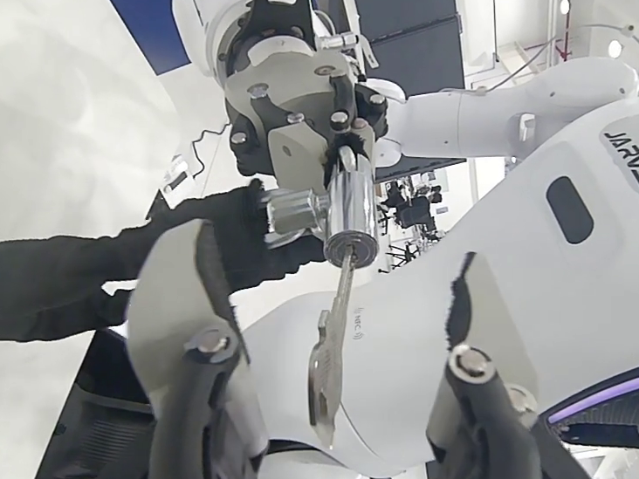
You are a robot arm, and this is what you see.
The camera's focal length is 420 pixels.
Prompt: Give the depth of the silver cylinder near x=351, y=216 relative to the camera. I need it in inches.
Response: 5.6 inches.

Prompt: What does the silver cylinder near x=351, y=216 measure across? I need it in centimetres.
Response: 1.6 centimetres.

